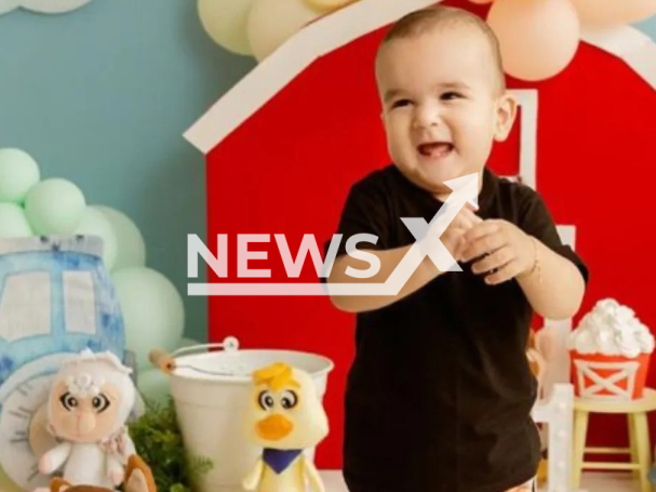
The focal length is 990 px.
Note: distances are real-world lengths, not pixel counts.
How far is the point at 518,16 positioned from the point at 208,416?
82 centimetres

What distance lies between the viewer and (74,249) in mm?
1774

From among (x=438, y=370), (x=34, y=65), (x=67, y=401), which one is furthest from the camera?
(x=34, y=65)

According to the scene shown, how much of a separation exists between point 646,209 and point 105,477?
3.40ft

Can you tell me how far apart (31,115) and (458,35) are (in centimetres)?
145

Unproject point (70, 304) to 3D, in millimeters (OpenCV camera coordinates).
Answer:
(-459, 104, 1772)

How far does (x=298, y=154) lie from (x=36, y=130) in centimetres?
66

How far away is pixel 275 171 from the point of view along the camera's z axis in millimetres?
1801

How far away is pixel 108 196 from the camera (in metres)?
2.10

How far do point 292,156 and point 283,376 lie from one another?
0.47 meters

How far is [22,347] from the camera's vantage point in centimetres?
175

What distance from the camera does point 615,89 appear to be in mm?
1729

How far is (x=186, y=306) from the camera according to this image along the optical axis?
211cm

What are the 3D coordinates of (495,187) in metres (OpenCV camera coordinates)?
(0.16, -0.06, 0.94)

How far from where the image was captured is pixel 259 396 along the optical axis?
150 centimetres

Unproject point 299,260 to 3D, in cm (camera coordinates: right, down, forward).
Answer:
(-5, 3, 184)

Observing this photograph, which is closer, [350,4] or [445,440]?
[445,440]

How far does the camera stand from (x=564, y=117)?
1.75 meters

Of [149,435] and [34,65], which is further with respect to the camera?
[34,65]

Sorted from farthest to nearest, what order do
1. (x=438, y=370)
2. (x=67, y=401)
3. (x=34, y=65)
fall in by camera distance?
(x=34, y=65), (x=67, y=401), (x=438, y=370)

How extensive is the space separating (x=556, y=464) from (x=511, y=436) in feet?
2.48

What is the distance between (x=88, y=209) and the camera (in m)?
1.93

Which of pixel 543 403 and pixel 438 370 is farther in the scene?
pixel 543 403
